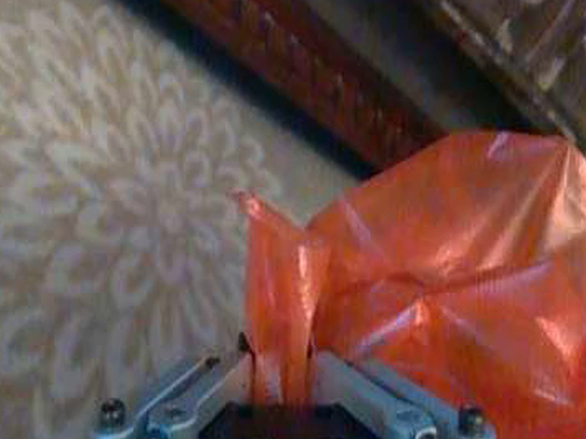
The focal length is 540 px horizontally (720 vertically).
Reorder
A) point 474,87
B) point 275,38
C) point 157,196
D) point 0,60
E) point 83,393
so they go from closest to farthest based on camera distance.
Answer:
point 83,393, point 0,60, point 157,196, point 275,38, point 474,87

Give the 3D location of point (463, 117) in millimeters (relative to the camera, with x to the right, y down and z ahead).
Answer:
(236, -109, 767)

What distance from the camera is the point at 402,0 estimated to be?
634 millimetres

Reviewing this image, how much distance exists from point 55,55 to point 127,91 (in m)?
0.083

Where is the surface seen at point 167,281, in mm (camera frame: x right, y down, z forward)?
(-120, 44, 502)

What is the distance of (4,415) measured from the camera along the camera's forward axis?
34.7 cm

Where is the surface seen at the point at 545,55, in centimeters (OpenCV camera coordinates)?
(27.4, -13.6, 59.9)

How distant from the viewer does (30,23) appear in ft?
1.655

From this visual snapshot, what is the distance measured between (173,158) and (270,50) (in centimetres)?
15.2

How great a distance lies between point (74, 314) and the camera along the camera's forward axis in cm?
41.5

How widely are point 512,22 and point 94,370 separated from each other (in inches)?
18.80

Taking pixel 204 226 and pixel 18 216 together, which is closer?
pixel 18 216

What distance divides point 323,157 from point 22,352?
21.33 inches

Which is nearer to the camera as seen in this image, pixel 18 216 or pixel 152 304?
pixel 18 216

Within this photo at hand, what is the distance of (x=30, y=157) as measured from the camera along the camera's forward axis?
444 mm

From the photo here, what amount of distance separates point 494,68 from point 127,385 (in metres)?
0.457

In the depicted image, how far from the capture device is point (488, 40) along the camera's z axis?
1.878 feet

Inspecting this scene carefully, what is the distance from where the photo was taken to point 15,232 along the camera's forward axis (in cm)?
40.5

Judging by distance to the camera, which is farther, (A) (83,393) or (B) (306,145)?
(B) (306,145)

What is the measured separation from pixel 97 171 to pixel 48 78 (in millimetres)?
86

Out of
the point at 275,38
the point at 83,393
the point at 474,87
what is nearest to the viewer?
the point at 83,393

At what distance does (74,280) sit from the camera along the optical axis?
16.88 inches

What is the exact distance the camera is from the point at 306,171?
78.2 centimetres
